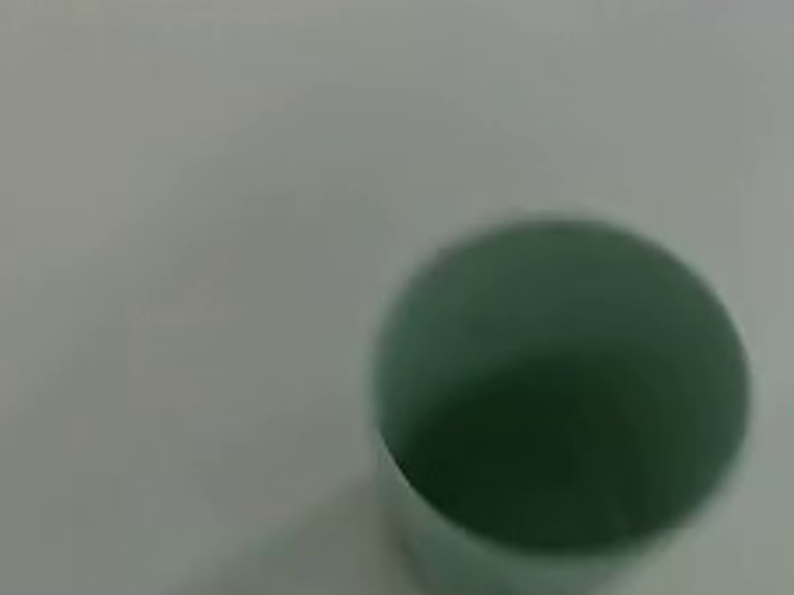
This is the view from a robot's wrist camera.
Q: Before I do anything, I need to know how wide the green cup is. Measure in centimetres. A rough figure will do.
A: 8
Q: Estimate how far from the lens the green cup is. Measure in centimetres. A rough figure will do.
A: 48
